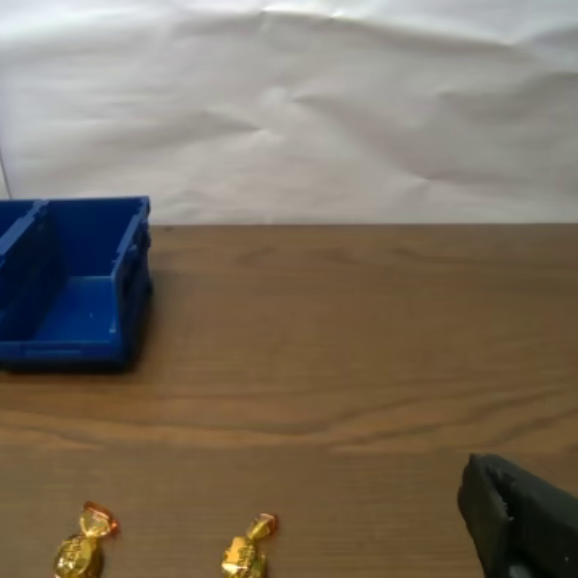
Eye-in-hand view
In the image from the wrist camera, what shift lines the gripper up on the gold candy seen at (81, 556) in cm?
The offset is 7.0 cm left and 15.7 cm down.
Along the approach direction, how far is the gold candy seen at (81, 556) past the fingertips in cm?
About 8.8 cm along the axis.
